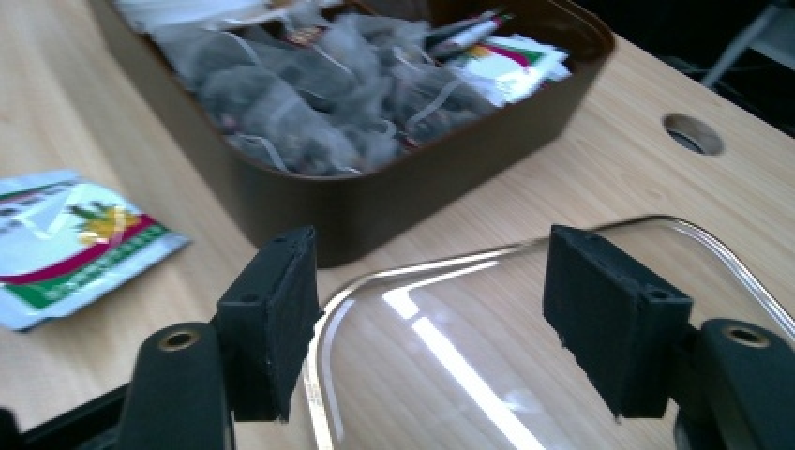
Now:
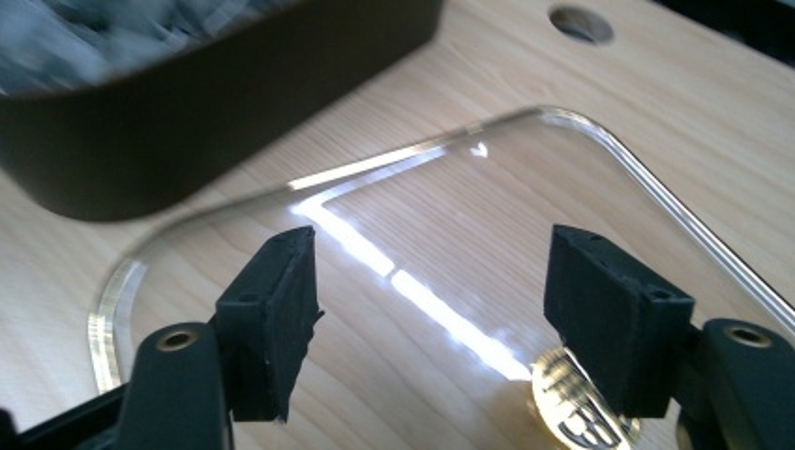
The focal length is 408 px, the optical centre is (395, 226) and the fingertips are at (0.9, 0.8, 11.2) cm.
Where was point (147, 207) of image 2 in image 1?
[334, 261]
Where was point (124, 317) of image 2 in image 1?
[327, 370]
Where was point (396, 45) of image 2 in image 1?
[535, 141]
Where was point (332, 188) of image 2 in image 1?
[483, 263]
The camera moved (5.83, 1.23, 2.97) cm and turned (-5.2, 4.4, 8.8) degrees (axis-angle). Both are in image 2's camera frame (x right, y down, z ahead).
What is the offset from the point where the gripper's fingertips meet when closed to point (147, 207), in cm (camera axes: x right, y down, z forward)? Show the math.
In image 1: (334, 261)
Lens distortion: small
Corrected for the turn = (334, 261) rotated by (5.2, -4.4, -8.8) degrees = (305, 236)
Disparity in x = 305 - 147 = 158 px
Pixels from centre = 305 - 395 = -90 px
Depth = (focal length * move right - pixels from centre * move ahead) / disparity = (408 * 5.83 - (-90) * 2.97) / 158 = (2378.64 - (-267.3)) / 158 = 2645.94 / 158 = 16.7 cm
Right of the camera = (x - centre x) * depth / focal length = (147 - 395) * 16.7 / 408 = -10.2 cm
Down from the camera = (y - centre y) * depth / focal length = (207 - 226) * 16.7 / 408 = -0.8 cm
Offset = (right, down, depth) - fingertips = (-10.2, -0.8, 16.7) - (0.9, 0.8, 11.2) = (-11.1, -1.6, 5.5) cm
Is that point where the fingertips would close? no
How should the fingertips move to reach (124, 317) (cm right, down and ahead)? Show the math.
In image 1: (327, 370)
Lens distortion: small
Corrected for the turn = (327, 370) rotated by (5.2, -4.4, -8.8) degrees = (317, 342)
Disparity in x = 317 - 124 = 193 px
Pixels from centre = 317 - 395 = -78 px
Depth = (focal length * move right - pixels from centre * move ahead) / disparity = (408 * 5.83 - (-78) * 2.97) / 193 = (2378.64 - (-231.66)) / 193 = 2610.3 / 193 = 13.5 cm
Right of the camera ≈ -9.1 cm
Down from the camera ≈ 3.1 cm
Offset = (right, down, depth) - fingertips = (-9.1, 3.1, 13.5) - (0.9, 0.8, 11.2) = (-10.0, 2.3, 2.3) cm
Is that point where the fingertips would close? no
